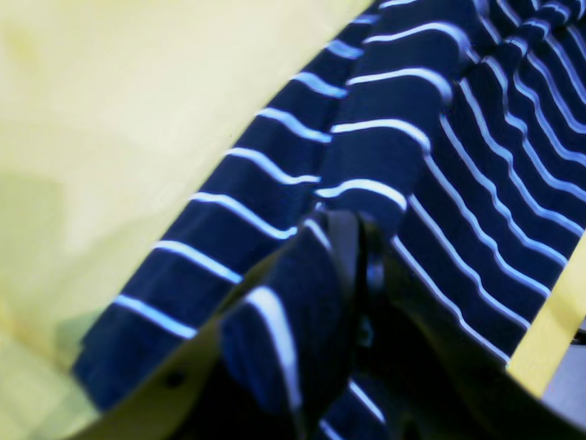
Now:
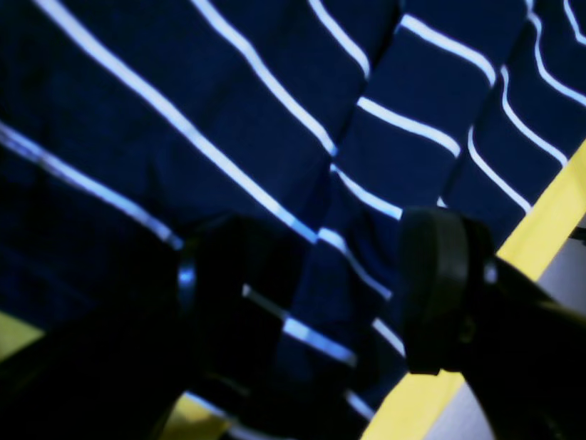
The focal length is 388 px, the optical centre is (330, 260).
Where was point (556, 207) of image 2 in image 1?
[544, 341]
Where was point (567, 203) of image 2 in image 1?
[553, 336]
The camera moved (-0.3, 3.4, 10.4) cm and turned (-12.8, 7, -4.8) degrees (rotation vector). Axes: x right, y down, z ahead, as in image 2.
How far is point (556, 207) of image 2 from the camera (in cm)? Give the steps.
Same point in image 1: (544, 341)
Lens distortion: small
Corrected for the turn = (544, 341) rotated by (12.8, -7, 4.8) degrees = (478, 265)
Shift in x = 478 - 556 = -78 px
Pixels from centre = 478 - 330 = 148 px
Depth = (focal length · move right - pixels from centre · move ahead) / shift = (388 · (-0.3) - 148 · 10.4) / (-78) = (-116.4 - 1539.2) / (-78) = -1655.6 / (-78) = 21.2 cm
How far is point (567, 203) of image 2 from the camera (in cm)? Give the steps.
Same point in image 1: (553, 336)
Lens distortion: small
Corrected for the turn = (553, 336) rotated by (12.8, -7, 4.8) degrees = (487, 262)
Shift in x = 487 - 567 = -80 px
Pixels from centre = 487 - 330 = 157 px
Depth = (focal length · move right - pixels from centre · move ahead) / shift = (388 · (-0.3) - 157 · 10.4) / (-80) = (-116.4 - 1632.8) / (-80) = -1749.2 / (-80) = 21.9 cm
